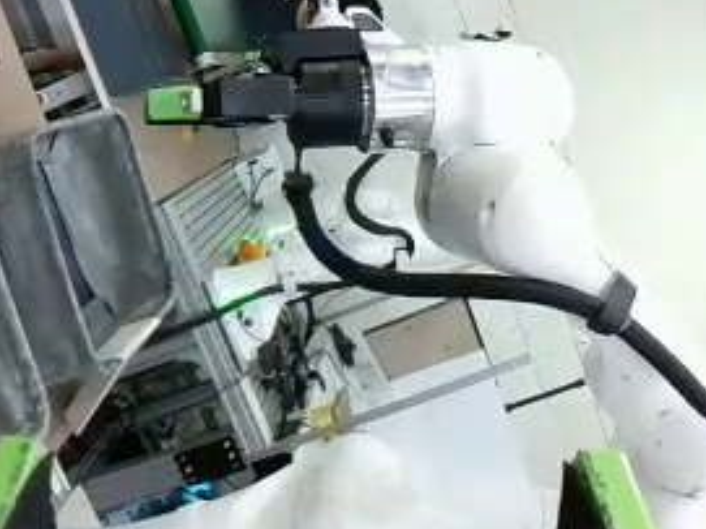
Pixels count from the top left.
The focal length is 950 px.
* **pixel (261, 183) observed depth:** 115.2 inches
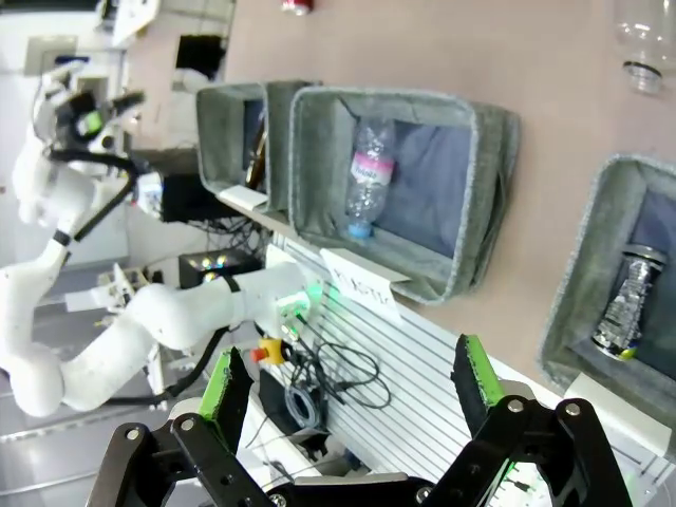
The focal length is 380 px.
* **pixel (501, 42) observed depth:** 14.7 inches
